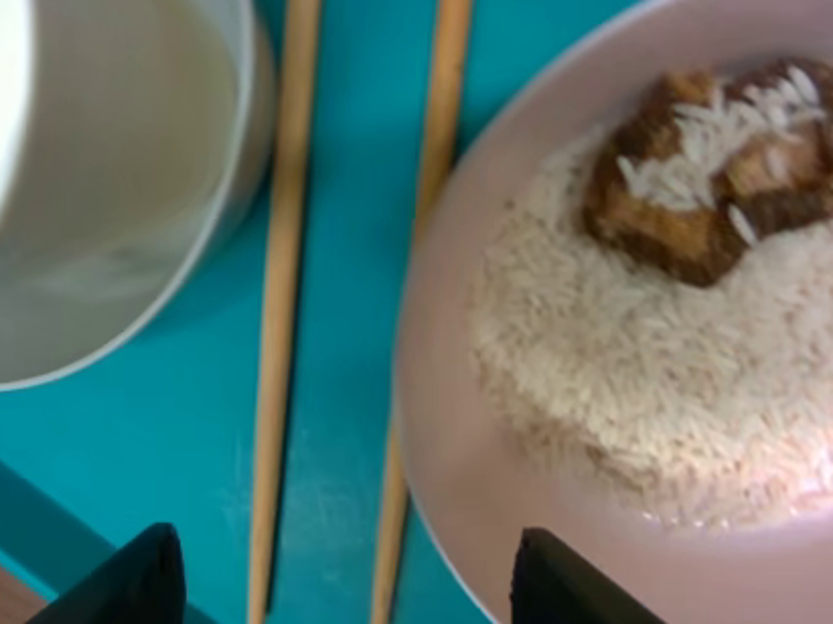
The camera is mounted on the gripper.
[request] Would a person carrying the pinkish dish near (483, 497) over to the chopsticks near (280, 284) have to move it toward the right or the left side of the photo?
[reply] left
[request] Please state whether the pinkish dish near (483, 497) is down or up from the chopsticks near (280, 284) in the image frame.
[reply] down
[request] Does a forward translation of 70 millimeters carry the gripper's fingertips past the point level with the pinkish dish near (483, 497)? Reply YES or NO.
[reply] YES
